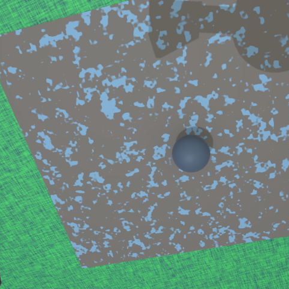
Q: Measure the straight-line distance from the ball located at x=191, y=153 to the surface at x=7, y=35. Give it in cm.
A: 21.2 cm
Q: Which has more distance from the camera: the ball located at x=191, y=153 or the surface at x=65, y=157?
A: The surface at x=65, y=157
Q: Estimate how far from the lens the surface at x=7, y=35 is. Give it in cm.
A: 30.9 cm
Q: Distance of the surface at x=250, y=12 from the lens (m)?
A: 0.279 m
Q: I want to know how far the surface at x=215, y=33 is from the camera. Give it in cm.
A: 28.9 cm
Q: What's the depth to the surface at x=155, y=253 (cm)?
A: 40.2 cm
